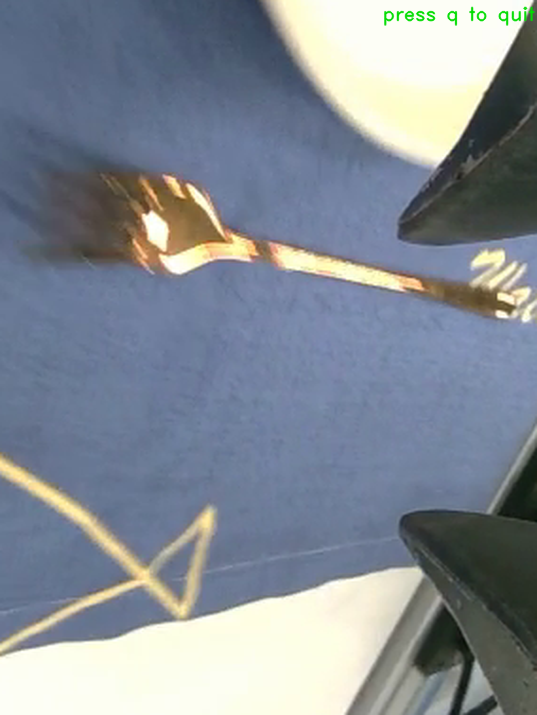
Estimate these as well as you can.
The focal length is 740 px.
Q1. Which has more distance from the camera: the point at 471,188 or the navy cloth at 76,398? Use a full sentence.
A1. Given the navy cloth at 76,398 and the point at 471,188, the farther one from the lens is the navy cloth at 76,398.

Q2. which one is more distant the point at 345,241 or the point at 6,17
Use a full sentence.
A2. Of the pair the point at 345,241 and the point at 6,17, the one farther out is the point at 345,241.

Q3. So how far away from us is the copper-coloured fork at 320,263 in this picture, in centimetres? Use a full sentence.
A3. Looking through the camera, the copper-coloured fork at 320,263 is about 22.7 centimeters away.

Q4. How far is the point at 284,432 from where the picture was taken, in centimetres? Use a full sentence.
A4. The scene depth at the point at 284,432 is 25.8 centimeters.

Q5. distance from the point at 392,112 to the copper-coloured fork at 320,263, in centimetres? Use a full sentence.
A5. A string stretched from the point at 392,112 to the copper-coloured fork at 320,263 would measure 5.3 centimeters.

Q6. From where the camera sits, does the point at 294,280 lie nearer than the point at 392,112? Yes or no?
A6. No.

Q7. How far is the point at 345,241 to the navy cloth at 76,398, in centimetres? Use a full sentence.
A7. The distance from the point at 345,241 to the navy cloth at 76,398 is 9.2 centimeters.

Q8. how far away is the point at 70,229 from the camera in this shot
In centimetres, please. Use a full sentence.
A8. The estimated depth of the point at 70,229 from the camera is 17.6 centimeters.

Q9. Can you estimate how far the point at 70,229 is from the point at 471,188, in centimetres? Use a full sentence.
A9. In the real scene, the point at 471,188 and the point at 70,229 are separated by 10.5 centimeters, point to point.

